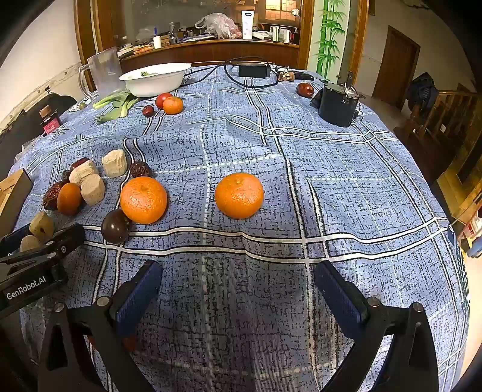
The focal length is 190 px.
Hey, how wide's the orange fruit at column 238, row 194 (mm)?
33 millimeters.
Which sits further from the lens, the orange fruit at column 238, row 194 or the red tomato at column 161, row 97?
The red tomato.
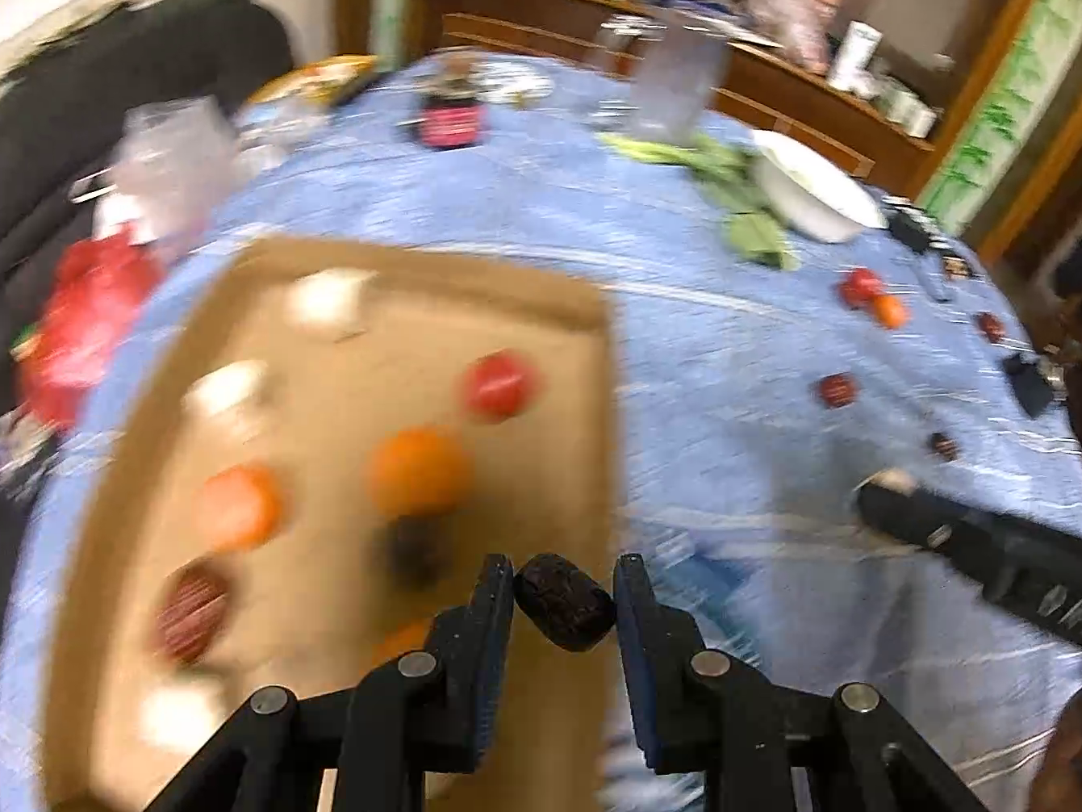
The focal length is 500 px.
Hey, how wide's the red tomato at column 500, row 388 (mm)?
32 millimeters.
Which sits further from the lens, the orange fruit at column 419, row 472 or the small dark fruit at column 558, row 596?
The orange fruit.
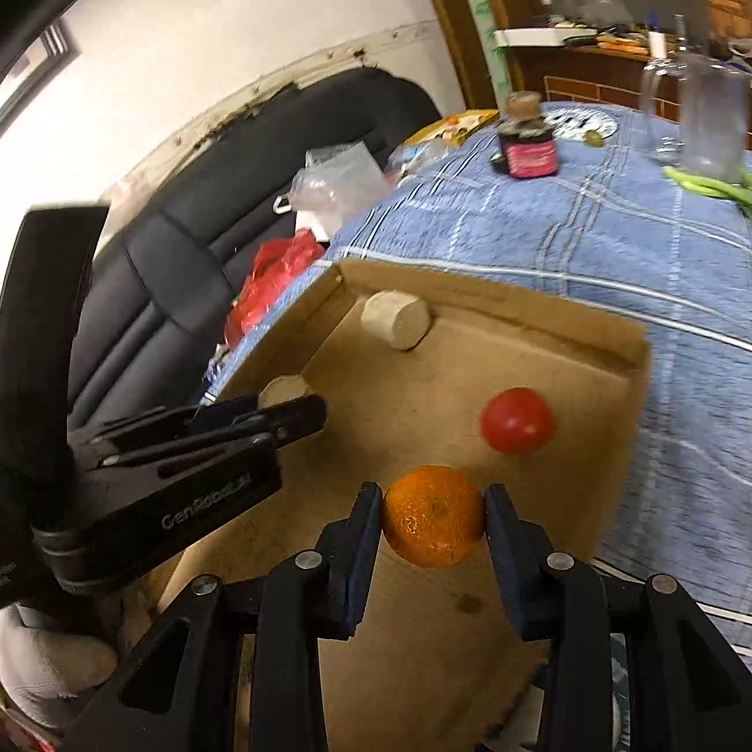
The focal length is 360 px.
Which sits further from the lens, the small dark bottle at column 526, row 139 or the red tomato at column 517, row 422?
The small dark bottle.
